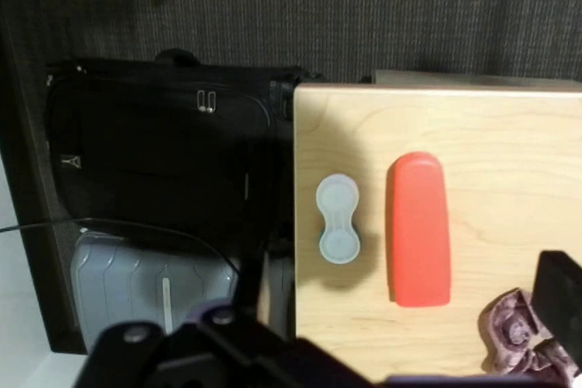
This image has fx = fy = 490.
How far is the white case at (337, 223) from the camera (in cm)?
37.0
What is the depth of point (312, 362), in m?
0.09
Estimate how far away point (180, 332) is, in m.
0.12
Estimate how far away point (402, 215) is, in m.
0.34
